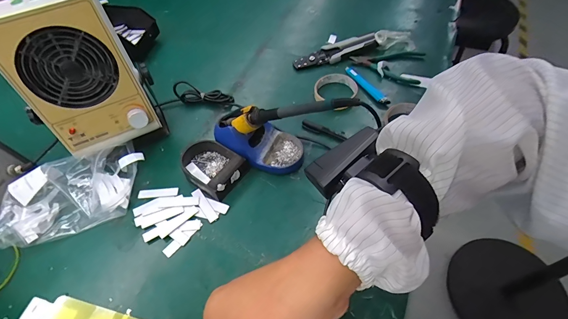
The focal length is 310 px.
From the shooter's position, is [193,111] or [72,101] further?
[193,111]

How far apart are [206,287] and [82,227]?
22.1 cm

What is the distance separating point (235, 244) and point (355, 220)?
11.48 inches

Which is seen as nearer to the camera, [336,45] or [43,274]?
[43,274]

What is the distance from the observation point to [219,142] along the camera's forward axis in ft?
1.710

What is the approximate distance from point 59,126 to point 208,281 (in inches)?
12.21

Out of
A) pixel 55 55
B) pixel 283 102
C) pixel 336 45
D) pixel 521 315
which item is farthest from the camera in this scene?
pixel 521 315

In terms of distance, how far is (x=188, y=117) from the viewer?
1.945 feet

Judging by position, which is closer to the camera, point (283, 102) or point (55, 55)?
point (55, 55)

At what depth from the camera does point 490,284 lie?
1.026 m

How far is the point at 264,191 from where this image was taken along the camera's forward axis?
1.612 feet

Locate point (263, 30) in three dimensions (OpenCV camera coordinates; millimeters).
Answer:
(-48, -303, 731)

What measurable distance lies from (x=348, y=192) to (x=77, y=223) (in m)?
0.449

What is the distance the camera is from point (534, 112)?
0.737 ft

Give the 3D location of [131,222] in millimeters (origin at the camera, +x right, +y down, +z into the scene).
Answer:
(-231, 95, 471)

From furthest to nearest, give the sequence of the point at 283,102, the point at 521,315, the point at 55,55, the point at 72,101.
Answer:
the point at 521,315, the point at 283,102, the point at 72,101, the point at 55,55

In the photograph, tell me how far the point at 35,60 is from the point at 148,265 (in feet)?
1.003

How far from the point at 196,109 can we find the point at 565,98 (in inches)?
21.04

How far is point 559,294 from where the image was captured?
919 mm

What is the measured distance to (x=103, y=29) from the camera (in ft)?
1.331

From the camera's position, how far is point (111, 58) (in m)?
0.431

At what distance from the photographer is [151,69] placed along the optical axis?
668 mm

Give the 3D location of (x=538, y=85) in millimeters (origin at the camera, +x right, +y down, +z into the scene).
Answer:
(185, -54, 226)
